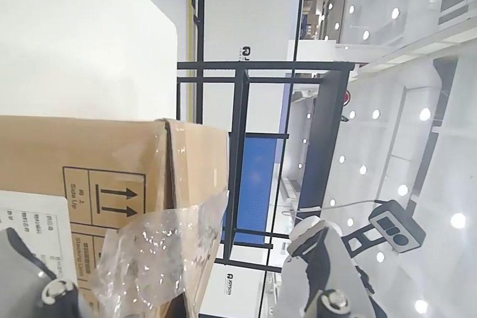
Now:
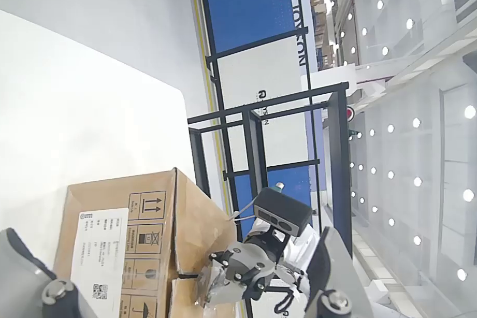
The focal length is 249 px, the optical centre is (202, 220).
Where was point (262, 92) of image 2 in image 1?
[246, 49]
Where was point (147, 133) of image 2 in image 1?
[136, 74]
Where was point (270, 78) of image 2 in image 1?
[256, 35]
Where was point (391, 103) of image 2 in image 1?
[359, 90]
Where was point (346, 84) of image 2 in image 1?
[350, 64]
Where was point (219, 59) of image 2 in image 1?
out of view
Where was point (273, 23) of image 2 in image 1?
out of view
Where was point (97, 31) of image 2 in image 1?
out of view
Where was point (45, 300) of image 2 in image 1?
on the gripper
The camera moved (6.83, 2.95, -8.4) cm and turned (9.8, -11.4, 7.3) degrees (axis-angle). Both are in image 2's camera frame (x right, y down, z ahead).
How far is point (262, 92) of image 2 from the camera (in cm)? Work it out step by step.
In image 1: (246, 49)
Lens distortion: too large to triangulate
Depth ≈ 282.5 cm
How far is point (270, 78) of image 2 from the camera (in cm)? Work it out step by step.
In image 1: (256, 35)
Lens distortion: too large to triangulate
Depth ≈ 276.7 cm
